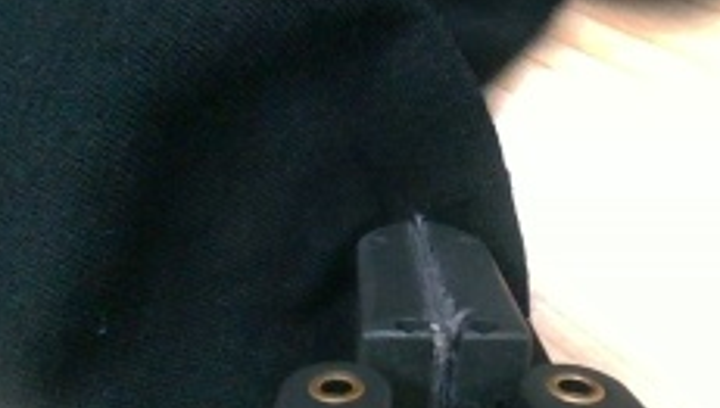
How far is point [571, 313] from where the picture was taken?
111 millimetres, roughly.
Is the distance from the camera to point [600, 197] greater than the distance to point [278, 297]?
yes
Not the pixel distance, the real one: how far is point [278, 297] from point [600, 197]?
About 60 millimetres.
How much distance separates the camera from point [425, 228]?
Roughly 95 millimetres.
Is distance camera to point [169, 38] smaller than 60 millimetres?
no
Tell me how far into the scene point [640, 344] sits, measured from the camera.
Close to 108 millimetres.
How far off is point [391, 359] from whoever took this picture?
I'd say 74 millimetres.
